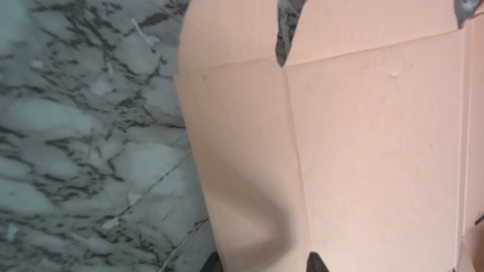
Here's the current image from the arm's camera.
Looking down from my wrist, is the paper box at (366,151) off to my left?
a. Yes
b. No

b

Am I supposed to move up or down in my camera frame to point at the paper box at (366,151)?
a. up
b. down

a

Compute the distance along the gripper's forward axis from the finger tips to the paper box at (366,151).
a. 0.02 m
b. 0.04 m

b

